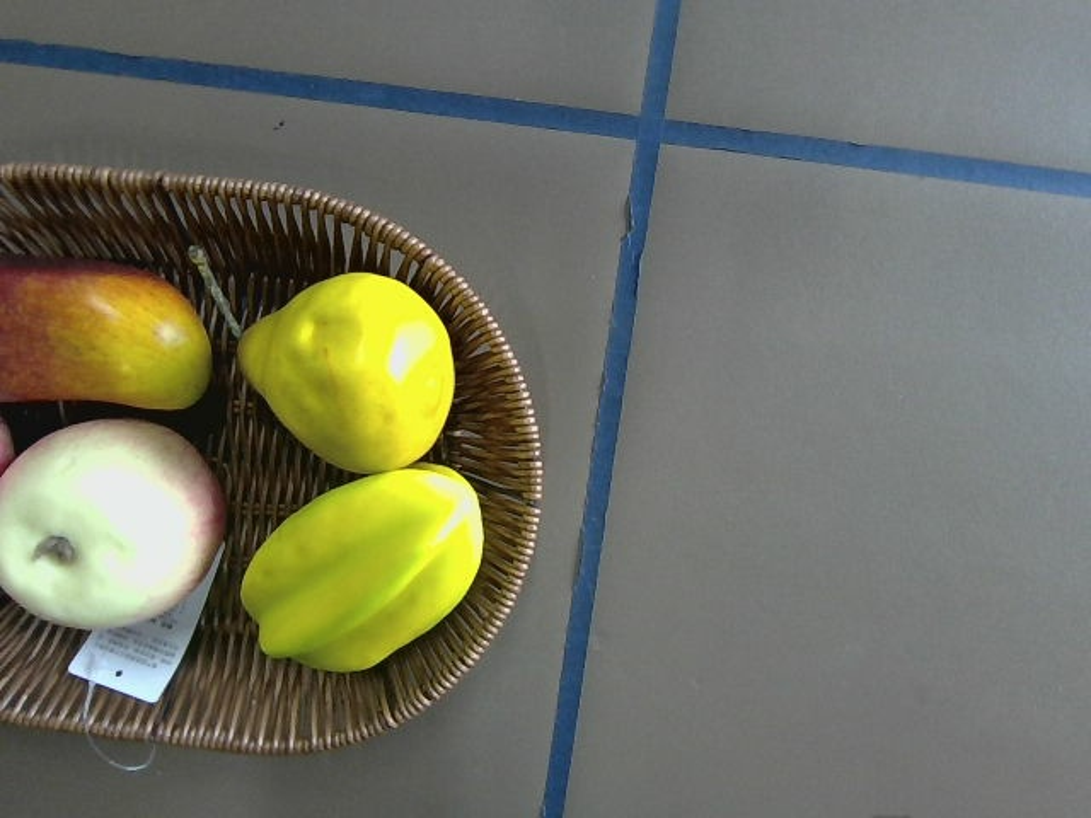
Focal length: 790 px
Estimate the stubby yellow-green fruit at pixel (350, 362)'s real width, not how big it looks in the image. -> approximately 0.066 metres
